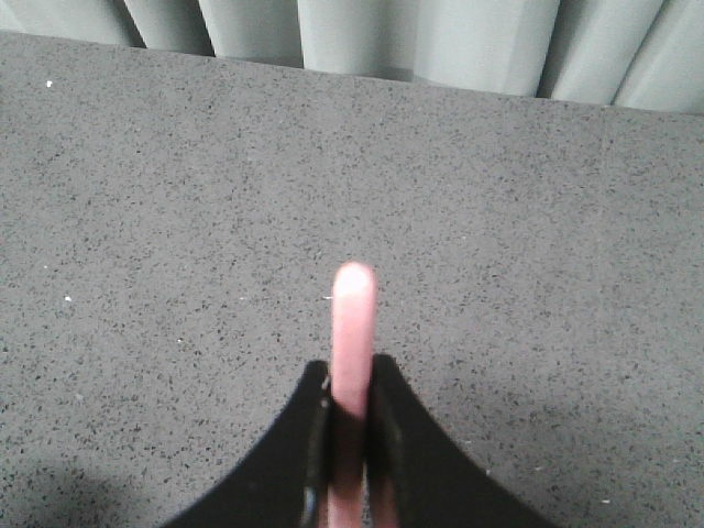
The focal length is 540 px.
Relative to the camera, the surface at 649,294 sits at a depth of 12.5 inches.
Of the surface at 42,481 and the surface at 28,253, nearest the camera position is the surface at 42,481.
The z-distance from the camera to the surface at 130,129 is 16.5 inches.
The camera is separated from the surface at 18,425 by 11.7 inches.
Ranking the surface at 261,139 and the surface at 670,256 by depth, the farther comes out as the surface at 261,139.
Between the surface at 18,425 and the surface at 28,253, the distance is 4.6 inches.
